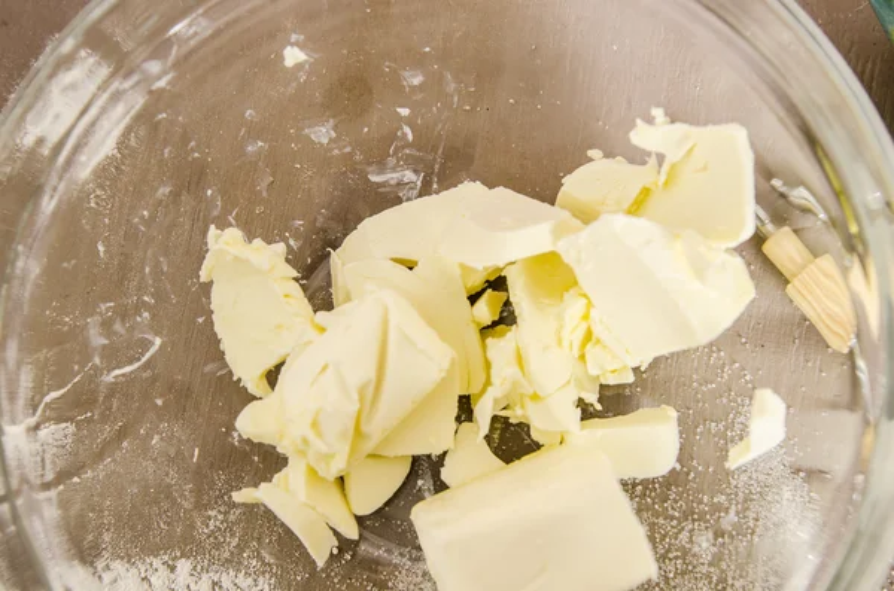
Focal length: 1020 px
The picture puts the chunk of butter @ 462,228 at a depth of 25.5cm.
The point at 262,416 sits 26.4cm from the camera.
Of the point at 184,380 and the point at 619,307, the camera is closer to the point at 619,307.
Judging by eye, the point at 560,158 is 29.0cm from the camera.
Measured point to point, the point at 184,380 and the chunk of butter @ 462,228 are 9.6cm apart.
